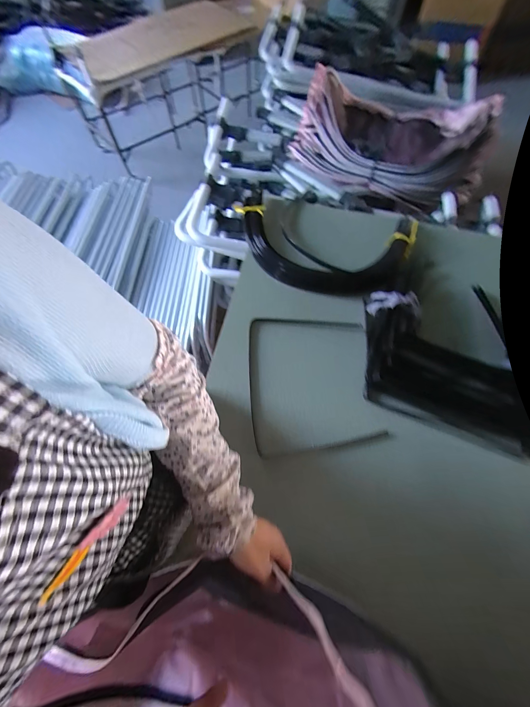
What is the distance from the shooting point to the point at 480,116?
2.676ft

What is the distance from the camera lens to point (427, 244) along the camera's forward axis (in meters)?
0.718

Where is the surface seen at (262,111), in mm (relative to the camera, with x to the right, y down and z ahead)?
(-13, -1079, 1233)

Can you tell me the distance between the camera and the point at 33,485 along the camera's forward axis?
148mm

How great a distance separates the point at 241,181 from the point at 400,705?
1.437 meters

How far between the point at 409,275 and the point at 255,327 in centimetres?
42.5

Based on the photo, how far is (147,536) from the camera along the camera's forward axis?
35.3 centimetres

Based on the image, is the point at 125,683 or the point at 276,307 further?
the point at 276,307

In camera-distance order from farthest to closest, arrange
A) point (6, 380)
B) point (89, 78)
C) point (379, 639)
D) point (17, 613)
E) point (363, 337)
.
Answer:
point (89, 78) → point (363, 337) → point (379, 639) → point (17, 613) → point (6, 380)

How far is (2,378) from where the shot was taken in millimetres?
134

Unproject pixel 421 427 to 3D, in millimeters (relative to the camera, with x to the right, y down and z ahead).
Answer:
(320, 150, 564)

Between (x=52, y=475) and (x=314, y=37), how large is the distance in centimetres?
175.7

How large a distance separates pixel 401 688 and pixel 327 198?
1.177 m

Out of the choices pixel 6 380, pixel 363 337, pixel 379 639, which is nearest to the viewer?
pixel 6 380

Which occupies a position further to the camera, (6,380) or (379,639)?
(379,639)

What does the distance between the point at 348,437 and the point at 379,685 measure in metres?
0.332

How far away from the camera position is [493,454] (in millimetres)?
542

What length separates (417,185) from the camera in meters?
0.946

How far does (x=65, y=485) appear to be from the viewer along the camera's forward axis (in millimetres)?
166

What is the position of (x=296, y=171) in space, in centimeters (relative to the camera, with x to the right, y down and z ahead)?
(11.9, -68.7, 104.5)

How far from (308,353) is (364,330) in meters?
0.151

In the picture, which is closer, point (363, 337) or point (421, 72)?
point (363, 337)

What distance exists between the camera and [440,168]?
2.997ft
